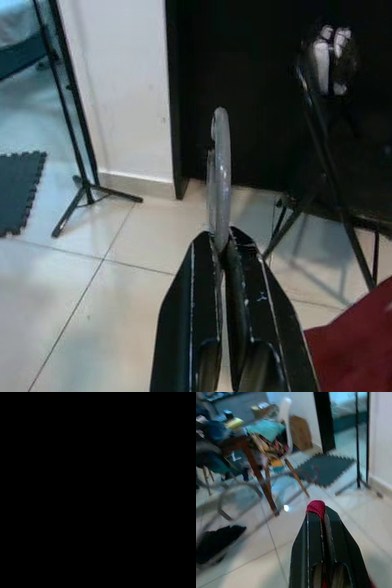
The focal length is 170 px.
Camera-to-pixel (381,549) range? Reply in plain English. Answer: Around 90.2 centimetres.
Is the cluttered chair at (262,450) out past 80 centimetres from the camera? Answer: yes
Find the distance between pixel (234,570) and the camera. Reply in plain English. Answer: It's 110.2 centimetres away.
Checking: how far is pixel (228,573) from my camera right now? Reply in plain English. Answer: 109.4 centimetres from the camera.
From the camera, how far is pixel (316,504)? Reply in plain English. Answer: Close to 9.9 centimetres.
